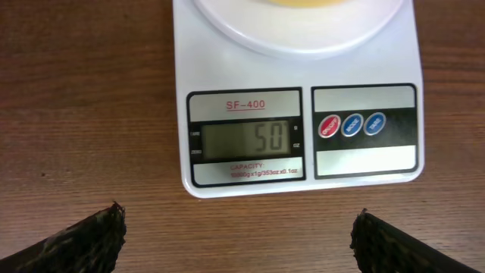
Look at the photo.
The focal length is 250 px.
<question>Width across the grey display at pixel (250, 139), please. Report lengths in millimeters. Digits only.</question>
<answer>20</answer>
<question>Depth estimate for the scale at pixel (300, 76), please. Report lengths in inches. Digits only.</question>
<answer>5.8</answer>
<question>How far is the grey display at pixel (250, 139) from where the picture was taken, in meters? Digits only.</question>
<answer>0.146</answer>
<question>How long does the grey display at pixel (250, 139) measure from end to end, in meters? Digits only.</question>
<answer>0.051</answer>
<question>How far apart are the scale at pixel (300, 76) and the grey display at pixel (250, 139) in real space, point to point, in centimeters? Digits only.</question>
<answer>4.8</answer>
